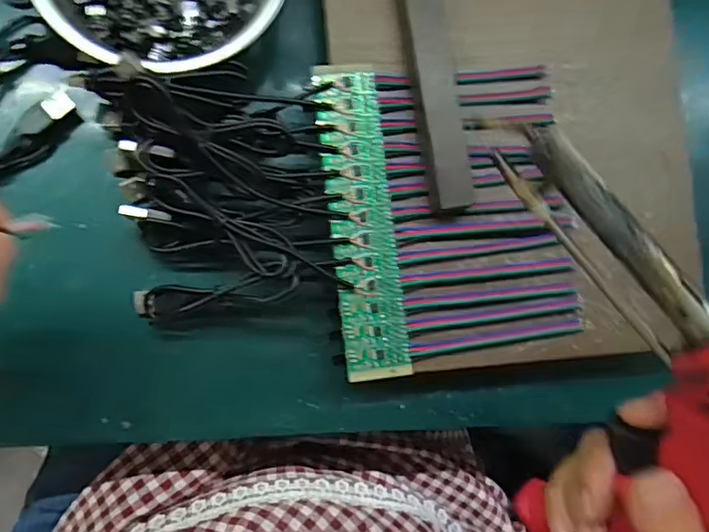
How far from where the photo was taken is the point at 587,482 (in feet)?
0.788

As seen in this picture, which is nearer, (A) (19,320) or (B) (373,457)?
(A) (19,320)

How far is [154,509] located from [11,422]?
0.373 feet

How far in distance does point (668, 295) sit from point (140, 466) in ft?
1.029

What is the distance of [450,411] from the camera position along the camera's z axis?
33.0 cm

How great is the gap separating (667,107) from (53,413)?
1.213 feet

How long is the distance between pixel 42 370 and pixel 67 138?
0.128m

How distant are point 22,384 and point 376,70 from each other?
244mm

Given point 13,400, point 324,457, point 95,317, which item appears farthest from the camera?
point 324,457

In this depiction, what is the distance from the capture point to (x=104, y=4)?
29.5cm

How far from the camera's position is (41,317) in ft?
0.926

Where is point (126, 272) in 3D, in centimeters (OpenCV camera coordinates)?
(-12.6, 0.3, 30.7)

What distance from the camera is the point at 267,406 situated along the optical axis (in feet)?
1.026

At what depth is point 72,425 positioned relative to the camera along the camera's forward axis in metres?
0.282

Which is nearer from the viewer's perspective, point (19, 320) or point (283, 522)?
point (19, 320)

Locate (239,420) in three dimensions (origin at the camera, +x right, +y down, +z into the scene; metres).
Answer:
(-0.064, 0.086, 0.310)

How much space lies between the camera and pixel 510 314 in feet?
1.016

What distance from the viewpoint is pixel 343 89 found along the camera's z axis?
0.298 metres

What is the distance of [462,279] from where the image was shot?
0.999 feet

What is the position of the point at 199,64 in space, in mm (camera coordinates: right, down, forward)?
(-78, -101, 280)

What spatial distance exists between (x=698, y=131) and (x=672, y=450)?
0.919 ft

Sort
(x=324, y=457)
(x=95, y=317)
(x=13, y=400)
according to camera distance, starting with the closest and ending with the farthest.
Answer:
(x=13, y=400), (x=95, y=317), (x=324, y=457)
